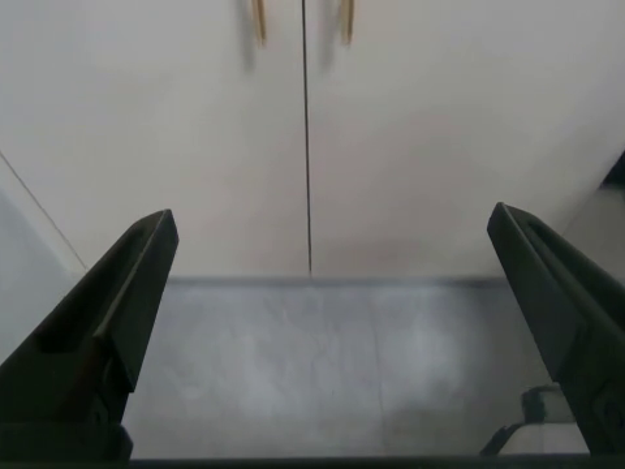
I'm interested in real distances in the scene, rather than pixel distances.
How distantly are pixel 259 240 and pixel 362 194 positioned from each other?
18.1 centimetres

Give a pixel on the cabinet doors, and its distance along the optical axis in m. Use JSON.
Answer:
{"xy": [435, 130], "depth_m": 0.518}

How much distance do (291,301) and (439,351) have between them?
294 mm

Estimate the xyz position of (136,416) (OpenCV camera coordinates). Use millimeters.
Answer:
(-296, 304, 691)

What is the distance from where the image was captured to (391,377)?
0.74m

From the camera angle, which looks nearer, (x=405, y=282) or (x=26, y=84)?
(x=26, y=84)

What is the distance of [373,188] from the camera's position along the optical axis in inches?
23.30

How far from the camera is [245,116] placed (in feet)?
1.62

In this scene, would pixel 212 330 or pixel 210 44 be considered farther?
pixel 212 330

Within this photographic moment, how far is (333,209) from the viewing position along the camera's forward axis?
622 mm

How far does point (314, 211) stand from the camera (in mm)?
623

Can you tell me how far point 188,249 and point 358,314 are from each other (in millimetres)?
350

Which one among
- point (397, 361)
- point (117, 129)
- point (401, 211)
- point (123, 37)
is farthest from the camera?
point (397, 361)

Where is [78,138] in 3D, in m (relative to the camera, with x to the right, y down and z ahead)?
(-0.285, -0.117, 0.506)

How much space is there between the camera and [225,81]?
457mm

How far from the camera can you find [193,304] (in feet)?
2.71

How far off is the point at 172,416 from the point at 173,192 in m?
0.38

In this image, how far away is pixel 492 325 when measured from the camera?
2.657 ft
